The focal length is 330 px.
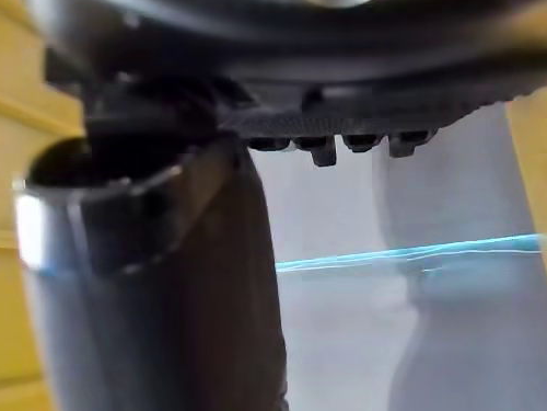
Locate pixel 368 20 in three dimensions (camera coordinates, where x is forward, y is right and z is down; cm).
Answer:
(8.3, 2.4, -4.7)

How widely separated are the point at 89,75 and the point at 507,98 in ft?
0.289

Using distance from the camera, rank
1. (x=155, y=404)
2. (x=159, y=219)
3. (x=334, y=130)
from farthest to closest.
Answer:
(x=334, y=130)
(x=155, y=404)
(x=159, y=219)

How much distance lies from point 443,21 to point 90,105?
0.080 meters

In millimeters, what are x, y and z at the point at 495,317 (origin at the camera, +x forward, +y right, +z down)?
(160, 115, 58)

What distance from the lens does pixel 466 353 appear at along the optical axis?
0.166 m

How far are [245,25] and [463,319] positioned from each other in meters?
0.171

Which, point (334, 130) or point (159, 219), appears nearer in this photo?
point (159, 219)

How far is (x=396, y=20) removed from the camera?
8.1cm

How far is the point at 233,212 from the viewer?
0.060 m

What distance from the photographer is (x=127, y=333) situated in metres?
0.063

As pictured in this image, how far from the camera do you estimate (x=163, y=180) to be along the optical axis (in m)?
0.045

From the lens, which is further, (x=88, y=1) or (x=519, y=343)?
(x=519, y=343)

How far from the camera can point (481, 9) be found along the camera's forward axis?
73 millimetres

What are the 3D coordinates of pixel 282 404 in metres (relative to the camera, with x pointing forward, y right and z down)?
(0.078, 0.002, 0.047)

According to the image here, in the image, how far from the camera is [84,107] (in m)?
0.067

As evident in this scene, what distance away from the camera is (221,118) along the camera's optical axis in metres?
0.096

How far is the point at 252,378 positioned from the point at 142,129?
54 mm

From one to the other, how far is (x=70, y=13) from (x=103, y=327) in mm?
61

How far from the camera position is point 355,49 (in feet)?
0.288

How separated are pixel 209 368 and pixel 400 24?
0.087 metres

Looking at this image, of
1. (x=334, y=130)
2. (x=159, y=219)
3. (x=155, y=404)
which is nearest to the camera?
(x=159, y=219)

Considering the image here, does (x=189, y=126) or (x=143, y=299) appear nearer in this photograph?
(x=143, y=299)
